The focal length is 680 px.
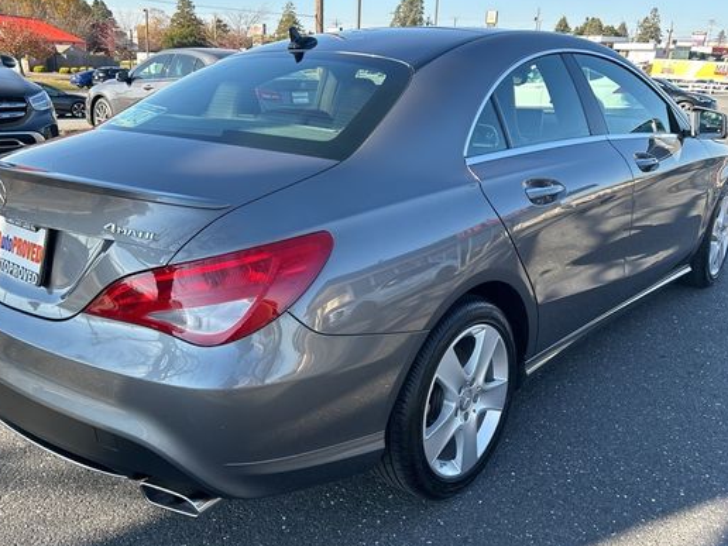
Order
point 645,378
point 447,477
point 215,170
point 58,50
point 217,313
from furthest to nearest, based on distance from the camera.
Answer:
point 58,50, point 645,378, point 447,477, point 215,170, point 217,313

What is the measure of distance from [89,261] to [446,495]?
144 centimetres

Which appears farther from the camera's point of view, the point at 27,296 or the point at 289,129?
the point at 289,129

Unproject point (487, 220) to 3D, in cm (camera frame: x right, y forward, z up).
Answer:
(42, 236, 18)

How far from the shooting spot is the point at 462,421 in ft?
8.06

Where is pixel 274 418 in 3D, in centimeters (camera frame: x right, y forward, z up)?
(-24, 179, -38)

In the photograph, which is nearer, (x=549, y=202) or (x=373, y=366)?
(x=373, y=366)

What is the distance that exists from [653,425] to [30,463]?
259 cm

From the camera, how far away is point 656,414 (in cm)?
315

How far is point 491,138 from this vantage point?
258 centimetres

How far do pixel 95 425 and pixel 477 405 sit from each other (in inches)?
53.3

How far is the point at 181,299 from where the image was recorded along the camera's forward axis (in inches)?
67.2

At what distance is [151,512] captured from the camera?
91.4 inches

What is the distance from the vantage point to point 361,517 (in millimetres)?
2354

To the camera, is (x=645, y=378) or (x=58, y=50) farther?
(x=58, y=50)

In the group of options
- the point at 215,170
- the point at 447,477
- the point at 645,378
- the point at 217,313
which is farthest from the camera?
the point at 645,378

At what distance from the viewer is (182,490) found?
6.12 feet

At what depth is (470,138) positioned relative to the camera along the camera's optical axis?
246 cm

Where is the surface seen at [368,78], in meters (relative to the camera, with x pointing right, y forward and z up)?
(0.02, 2.57, 0.73)

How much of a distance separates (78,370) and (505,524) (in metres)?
1.49

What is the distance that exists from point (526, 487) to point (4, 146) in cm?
610

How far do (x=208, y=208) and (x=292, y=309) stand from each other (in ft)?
1.14

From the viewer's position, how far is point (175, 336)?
1717mm
